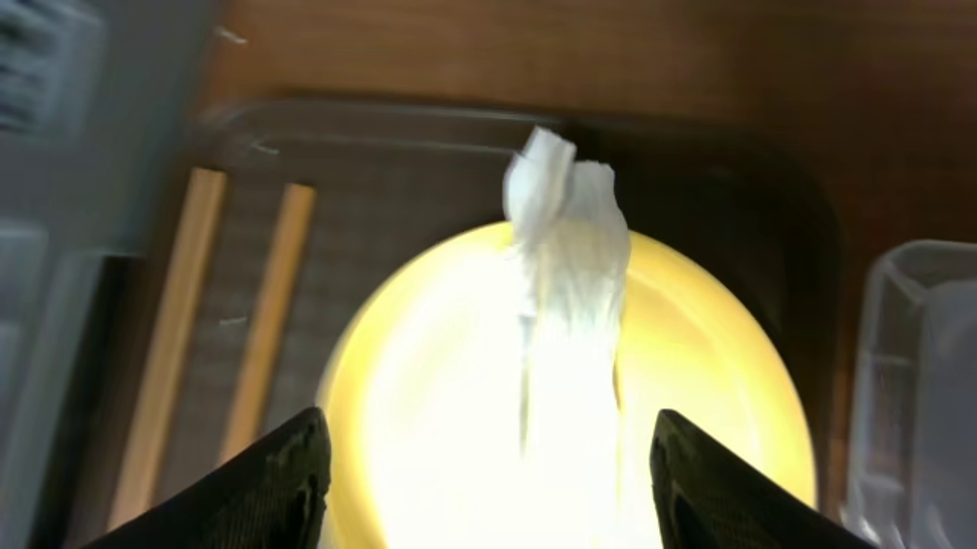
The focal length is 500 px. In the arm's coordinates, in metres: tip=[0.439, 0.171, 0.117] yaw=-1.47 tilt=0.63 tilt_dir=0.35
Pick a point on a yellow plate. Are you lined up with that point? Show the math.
Yellow plate: at (415, 394)
Spot straight below the gripper: (532, 405)
Error right in the image ≈ -0.049 m
Error up in the image ≈ 0.004 m
Image right, in the arm's axes = (cos(yaw), sin(yaw)) = (cos(-1.47), sin(-1.47)) = (0.101, -0.995)
Image up, in the arm's axes = (-sin(yaw), cos(yaw)) = (0.995, 0.101)
Move = error right × image right + error up × image up = -0.049 × (0.101, -0.995) + 0.004 × (0.995, 0.101) = (-0.001, 0.049) m
New position = tip + move = (0.439, 0.171) + (-0.001, 0.049) = (0.438, 0.220) m
Length of the move = √((-0.001)² + 0.049²) = 0.049 m
Lined up (within 0.02 m)? 0.049 ≥ 0.02, so no
